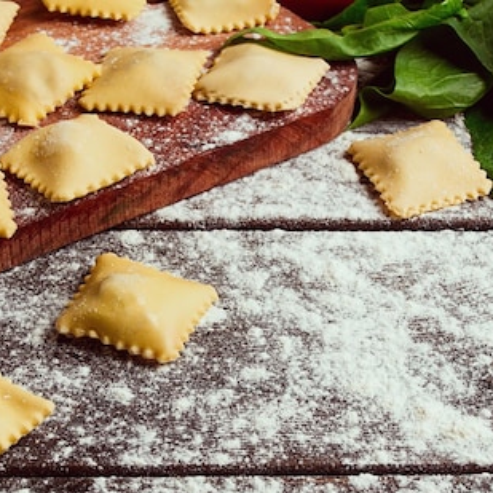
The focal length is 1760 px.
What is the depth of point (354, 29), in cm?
75.8
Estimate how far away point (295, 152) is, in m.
0.73
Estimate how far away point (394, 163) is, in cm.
71.1
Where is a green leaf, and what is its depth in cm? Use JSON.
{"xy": [433, 83], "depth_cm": 73.9}
